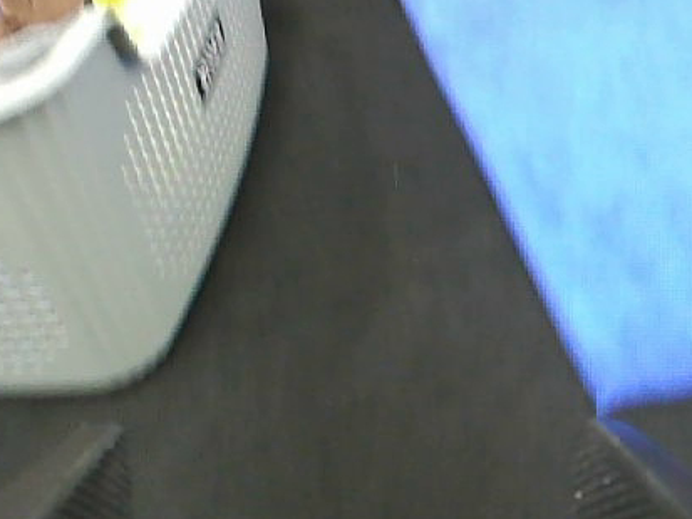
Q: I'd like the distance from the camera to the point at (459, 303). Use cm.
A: 43.8 cm.
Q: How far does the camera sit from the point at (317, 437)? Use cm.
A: 39.1 cm.
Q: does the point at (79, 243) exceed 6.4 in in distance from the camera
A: Yes.
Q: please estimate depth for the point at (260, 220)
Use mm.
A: 497 mm.
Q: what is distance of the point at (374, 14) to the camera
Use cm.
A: 65.1 cm.
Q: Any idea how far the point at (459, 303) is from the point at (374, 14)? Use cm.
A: 30.6 cm.
